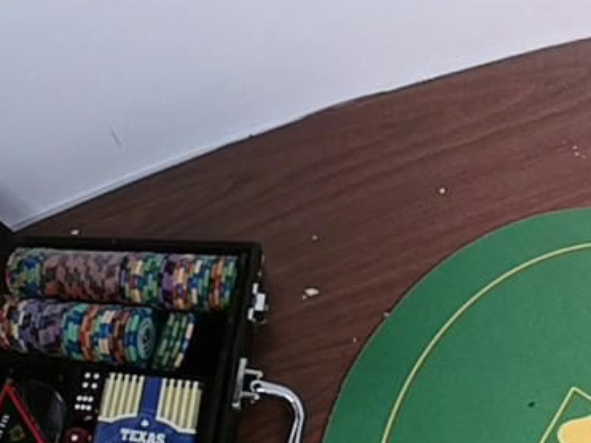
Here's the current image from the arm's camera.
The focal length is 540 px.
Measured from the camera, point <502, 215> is 0.400 m away.
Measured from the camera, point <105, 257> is 0.356 m away.
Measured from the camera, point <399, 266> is 0.381 m away.
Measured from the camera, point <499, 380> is 0.315 m away.
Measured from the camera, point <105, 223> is 0.437 m away.
